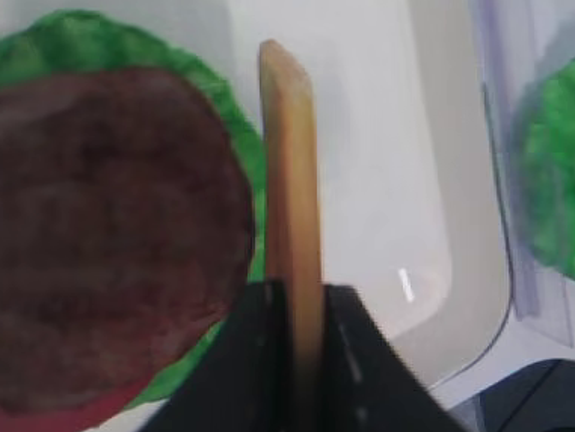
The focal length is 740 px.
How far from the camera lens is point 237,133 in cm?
21.6

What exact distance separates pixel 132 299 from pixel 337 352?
11.6 cm

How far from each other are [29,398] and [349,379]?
0.13m

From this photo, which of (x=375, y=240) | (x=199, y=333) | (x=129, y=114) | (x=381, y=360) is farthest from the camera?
(x=375, y=240)

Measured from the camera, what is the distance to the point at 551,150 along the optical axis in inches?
11.64

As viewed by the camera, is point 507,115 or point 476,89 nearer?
point 476,89

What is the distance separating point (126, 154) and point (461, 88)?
0.422ft

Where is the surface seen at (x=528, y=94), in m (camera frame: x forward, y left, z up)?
(0.292, -0.097, 0.048)

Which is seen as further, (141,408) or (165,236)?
(141,408)

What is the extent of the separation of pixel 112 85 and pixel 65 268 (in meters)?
0.05

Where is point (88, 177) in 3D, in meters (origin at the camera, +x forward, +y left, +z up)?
(0.187, 0.050, 0.010)

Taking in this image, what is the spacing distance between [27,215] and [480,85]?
15.5 centimetres

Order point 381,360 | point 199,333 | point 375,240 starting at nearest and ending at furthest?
point 381,360, point 199,333, point 375,240

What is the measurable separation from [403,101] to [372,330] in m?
0.18

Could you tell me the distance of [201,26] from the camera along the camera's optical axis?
231 mm

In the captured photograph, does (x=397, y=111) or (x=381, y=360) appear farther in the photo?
(x=397, y=111)

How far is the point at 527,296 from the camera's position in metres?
0.31

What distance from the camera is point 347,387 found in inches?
3.44

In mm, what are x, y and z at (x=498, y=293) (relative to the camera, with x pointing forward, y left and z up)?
(289, -81, -30)

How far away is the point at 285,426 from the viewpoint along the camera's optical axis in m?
0.10

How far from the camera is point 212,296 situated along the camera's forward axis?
0.692ft

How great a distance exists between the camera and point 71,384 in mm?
200

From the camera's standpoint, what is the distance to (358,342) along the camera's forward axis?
0.10 meters
